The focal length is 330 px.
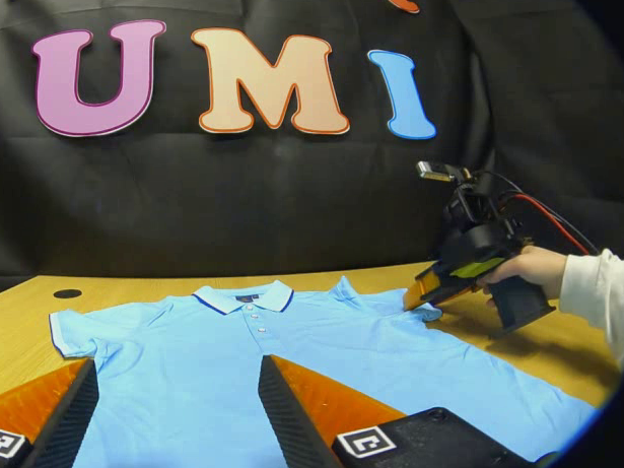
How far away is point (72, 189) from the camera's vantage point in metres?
0.506

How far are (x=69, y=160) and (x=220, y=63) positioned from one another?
40.0 centimetres

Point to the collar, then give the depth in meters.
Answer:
(244, 298), 0.501 meters

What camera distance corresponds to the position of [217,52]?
0.580 m

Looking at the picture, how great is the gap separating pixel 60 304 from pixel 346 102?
2.450 feet

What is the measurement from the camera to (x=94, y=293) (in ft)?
1.523

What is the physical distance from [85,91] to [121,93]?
8.0 cm

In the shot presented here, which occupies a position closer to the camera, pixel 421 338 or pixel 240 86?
pixel 421 338

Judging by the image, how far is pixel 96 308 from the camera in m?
0.399

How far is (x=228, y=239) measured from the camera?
2.116ft

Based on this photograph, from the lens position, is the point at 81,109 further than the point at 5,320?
Yes

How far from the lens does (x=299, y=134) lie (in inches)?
26.09

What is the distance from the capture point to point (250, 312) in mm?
437

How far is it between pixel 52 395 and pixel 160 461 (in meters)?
0.113

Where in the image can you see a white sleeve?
(609, 297)

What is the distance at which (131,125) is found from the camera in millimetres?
533

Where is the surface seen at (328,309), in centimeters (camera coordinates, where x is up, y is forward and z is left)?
(-11.7, 45.0, -2.8)

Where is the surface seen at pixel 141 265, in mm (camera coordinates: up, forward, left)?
(-76, 592, 343)

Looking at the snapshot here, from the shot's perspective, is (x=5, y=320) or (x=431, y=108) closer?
(x=5, y=320)
